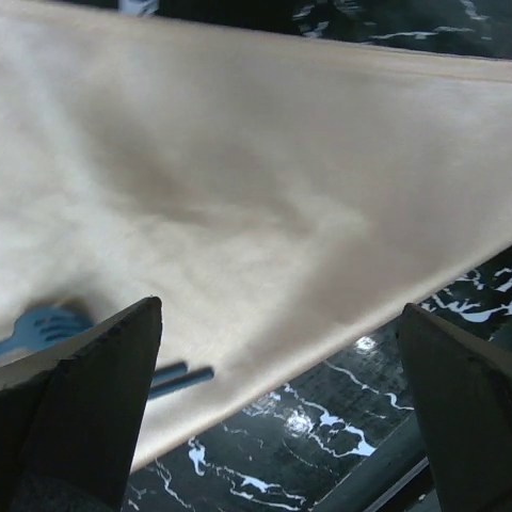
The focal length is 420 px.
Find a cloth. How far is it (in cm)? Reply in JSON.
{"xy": [291, 187], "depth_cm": 17.8}
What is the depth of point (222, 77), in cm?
16.3
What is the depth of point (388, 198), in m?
0.177
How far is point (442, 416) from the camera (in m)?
0.110
